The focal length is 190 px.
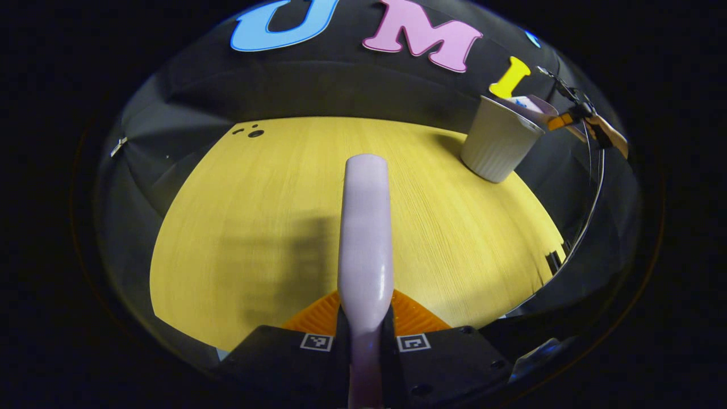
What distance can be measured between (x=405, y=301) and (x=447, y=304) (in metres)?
0.17

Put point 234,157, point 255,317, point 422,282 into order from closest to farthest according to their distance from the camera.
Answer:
point 255,317
point 422,282
point 234,157

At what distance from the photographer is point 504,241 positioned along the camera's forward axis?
31.8 cm

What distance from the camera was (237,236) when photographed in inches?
9.69

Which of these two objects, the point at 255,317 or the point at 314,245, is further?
the point at 314,245

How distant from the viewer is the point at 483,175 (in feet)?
1.50

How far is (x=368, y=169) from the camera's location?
151mm

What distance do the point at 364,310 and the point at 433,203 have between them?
31.4 cm

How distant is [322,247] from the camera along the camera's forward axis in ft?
0.86

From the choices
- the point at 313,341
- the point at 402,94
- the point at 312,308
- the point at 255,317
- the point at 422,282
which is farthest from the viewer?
the point at 402,94

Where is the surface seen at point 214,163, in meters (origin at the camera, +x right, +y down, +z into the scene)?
(-0.401, -0.134, 0.355)

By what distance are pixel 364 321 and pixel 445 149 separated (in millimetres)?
617

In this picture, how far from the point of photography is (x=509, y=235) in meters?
0.33

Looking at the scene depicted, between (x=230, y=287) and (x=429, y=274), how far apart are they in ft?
1.01

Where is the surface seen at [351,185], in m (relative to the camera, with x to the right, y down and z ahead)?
(-0.009, -0.020, 0.144)

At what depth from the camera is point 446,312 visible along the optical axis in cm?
21.1

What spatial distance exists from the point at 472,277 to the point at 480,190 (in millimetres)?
292

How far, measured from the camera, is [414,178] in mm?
413

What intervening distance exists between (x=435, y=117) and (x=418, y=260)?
65.6 centimetres

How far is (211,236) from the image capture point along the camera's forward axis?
23.3 centimetres

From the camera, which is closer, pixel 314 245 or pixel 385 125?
pixel 314 245

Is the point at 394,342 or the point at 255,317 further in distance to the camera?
the point at 255,317

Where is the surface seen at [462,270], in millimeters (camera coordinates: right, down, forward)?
(172, 124, 264)
